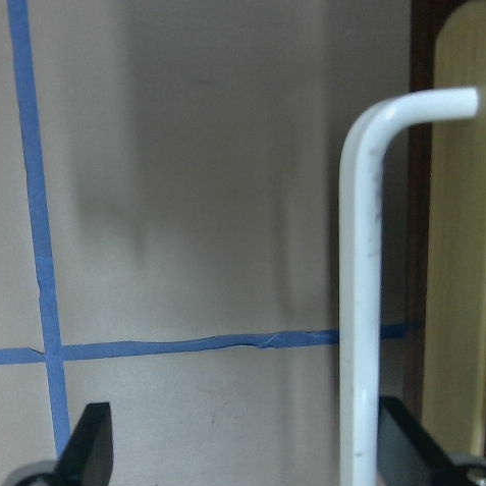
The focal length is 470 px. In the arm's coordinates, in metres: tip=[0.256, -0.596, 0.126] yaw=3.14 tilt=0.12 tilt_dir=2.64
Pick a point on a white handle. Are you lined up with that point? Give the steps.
White handle: at (372, 132)
Where the gripper would land: (200, 303)
Error right in the image ≈ 0.033 m
Error up in the image ≈ 0.091 m
Image right, in the arm's axes = (cos(yaw), sin(yaw)) = (cos(3.14), sin(3.14)) = (-1.000, 0.002)
Image up, in the arm's axes = (-sin(yaw), cos(yaw)) = (-0.002, -1.000)
Move = error right · image right + error up · image up = 0.033 · (-1.000, 0.002) + 0.091 · (-0.002, -1.000) = (-0.033, -0.091) m
Target = tip + move = (0.256, -0.596) + (-0.033, -0.091) = (0.223, -0.687) m
Distance to move = √((-0.033)² + (-0.091)²) = 0.097 m
Lined up (within 0.02 m)? 0.097 ≥ 0.02, so no
